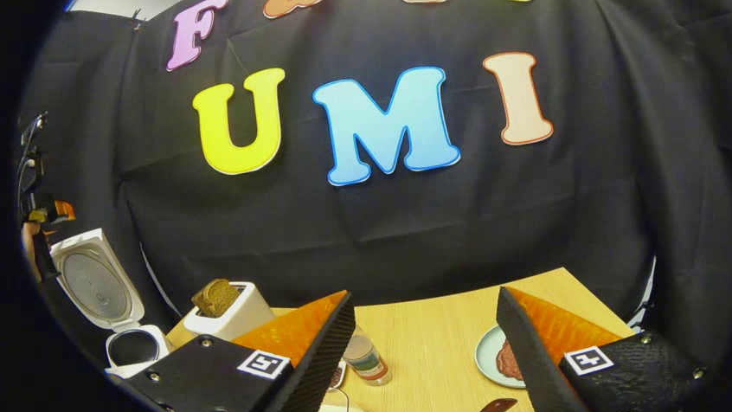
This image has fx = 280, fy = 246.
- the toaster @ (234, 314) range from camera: 49.9 cm
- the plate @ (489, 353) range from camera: 41.0 cm
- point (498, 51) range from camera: 63.1 cm
